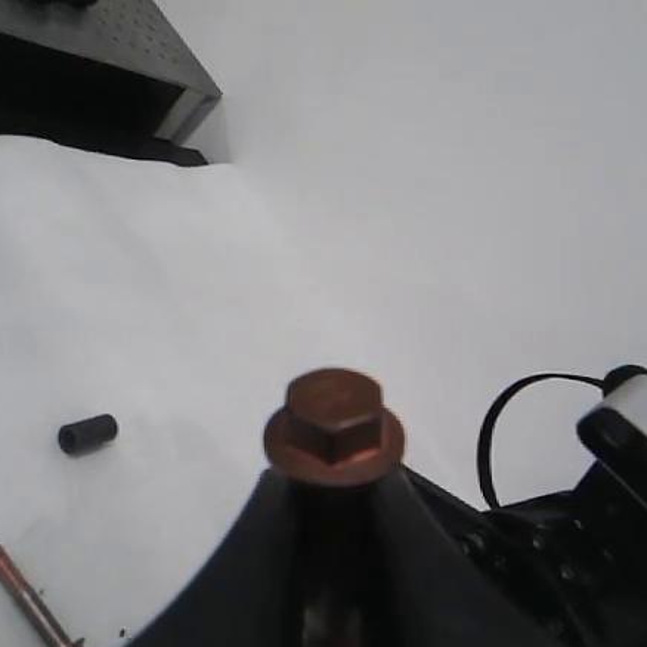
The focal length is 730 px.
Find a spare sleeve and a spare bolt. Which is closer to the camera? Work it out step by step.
Spare sleeve: pixel (87, 435), depth: about 43.4 cm
Spare bolt: pixel (33, 606), depth: about 34.8 cm
Depths: 34.8 < 43.4
Answer: spare bolt
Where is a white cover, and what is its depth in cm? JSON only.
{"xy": [469, 222], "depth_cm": 74.9}
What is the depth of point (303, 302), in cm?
79.5
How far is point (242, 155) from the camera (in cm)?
86.4
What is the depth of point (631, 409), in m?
0.212
